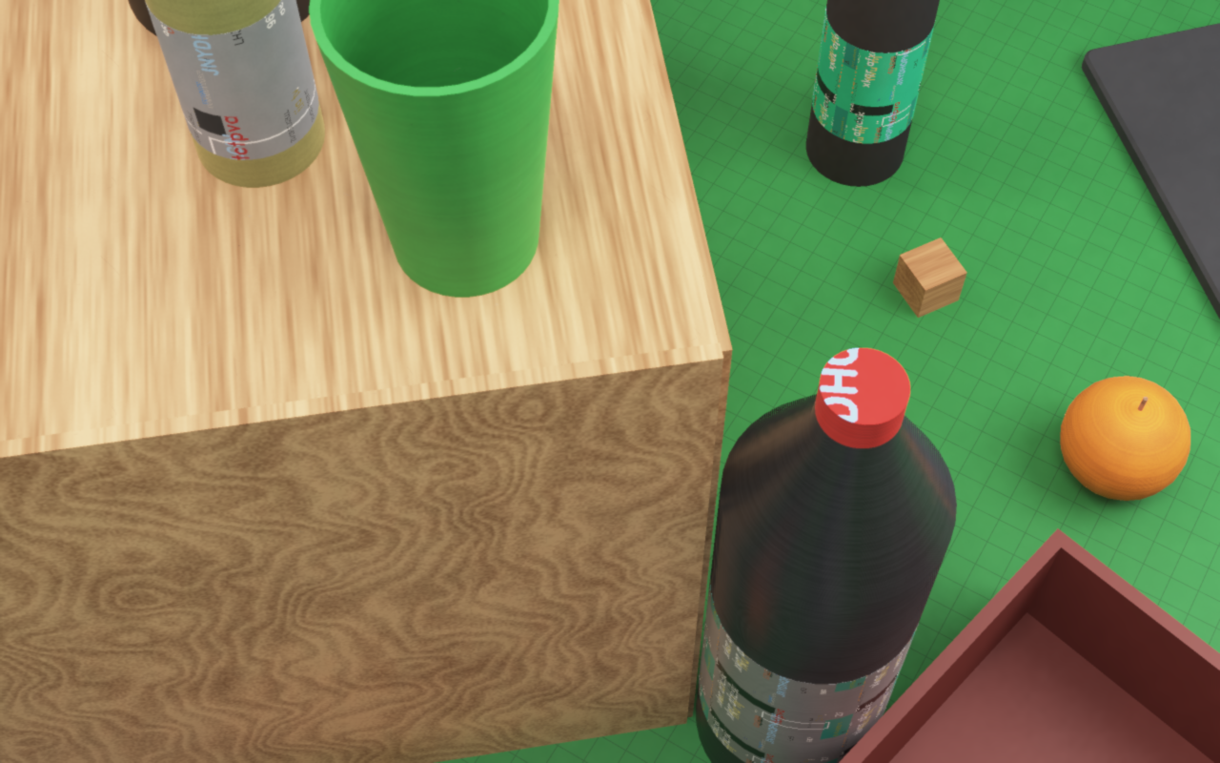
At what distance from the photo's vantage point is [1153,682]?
78.5 cm

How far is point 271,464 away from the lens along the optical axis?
53.3 cm

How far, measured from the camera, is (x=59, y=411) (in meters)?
0.513

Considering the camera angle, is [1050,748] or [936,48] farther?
[936,48]

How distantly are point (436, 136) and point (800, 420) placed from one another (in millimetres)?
185

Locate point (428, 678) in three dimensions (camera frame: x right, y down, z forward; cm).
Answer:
(-7.8, 12.8, 70.6)

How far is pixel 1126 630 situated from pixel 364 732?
1.181 ft

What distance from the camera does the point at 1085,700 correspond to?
2.650 ft

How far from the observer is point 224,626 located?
2.066 ft

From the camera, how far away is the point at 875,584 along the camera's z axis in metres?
0.583

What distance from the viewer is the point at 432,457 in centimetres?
54.5

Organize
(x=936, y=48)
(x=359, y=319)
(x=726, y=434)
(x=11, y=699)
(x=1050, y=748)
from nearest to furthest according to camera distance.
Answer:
(x=359, y=319) → (x=11, y=699) → (x=1050, y=748) → (x=726, y=434) → (x=936, y=48)

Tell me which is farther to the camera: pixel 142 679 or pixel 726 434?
pixel 726 434

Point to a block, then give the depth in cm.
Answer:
(929,278), 91.3 cm

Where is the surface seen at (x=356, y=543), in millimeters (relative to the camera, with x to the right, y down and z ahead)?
(-91, 58, 589)

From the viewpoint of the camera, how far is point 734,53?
1.038m

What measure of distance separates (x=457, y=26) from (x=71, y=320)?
15.9cm

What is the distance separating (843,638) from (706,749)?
20.0cm
